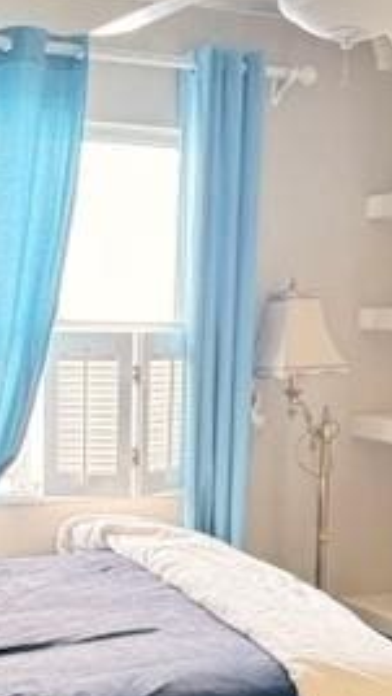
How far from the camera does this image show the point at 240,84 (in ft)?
12.7

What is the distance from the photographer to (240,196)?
12.6ft

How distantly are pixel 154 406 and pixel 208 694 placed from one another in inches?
68.9

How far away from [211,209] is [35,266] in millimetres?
635

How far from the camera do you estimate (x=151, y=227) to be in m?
3.94

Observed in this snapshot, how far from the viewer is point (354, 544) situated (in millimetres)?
4320

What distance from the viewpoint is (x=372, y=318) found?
4204 mm

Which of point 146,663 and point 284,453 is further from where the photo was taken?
point 284,453

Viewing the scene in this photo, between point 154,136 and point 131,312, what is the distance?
1.92ft

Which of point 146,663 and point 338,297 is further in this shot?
point 338,297

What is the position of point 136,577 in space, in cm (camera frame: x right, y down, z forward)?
(-17, 65, 316)

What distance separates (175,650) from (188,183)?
185 centimetres

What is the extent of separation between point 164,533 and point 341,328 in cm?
118

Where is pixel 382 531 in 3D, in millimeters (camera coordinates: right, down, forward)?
(723, 707, 4370)

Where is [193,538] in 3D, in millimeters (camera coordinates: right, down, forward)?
(-6, 588, 3463)

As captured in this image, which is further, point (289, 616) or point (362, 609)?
point (362, 609)

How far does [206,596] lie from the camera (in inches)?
114

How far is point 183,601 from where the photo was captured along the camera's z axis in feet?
9.59

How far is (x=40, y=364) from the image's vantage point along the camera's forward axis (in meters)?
3.55

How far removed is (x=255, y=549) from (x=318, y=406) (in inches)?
22.6

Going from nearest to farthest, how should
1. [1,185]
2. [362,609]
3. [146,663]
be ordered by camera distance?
1. [146,663]
2. [1,185]
3. [362,609]

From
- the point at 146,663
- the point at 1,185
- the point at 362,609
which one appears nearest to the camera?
the point at 146,663

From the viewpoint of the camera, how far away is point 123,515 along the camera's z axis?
387 cm
